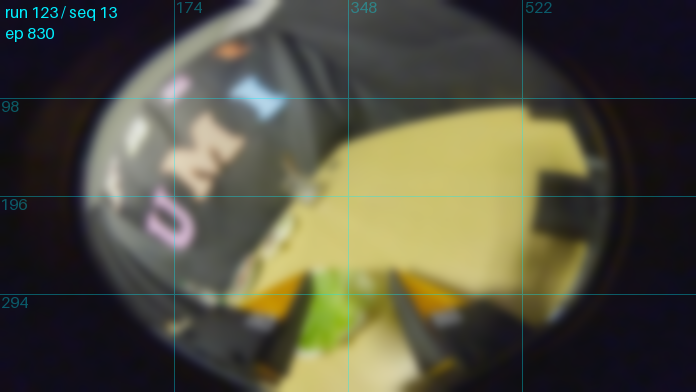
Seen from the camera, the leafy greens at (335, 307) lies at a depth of 0.156 metres.
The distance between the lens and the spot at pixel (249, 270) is 0.421 metres.
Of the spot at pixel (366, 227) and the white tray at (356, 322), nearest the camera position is the white tray at (356, 322).
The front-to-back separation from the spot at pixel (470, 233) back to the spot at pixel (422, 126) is 0.172 metres.
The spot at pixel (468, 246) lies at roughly 0.115 metres from the camera.
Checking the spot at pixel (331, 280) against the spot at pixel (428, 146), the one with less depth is the spot at pixel (331, 280).
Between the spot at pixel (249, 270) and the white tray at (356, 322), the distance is 0.436 metres.
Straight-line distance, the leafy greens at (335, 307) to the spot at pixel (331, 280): 0.043 metres.
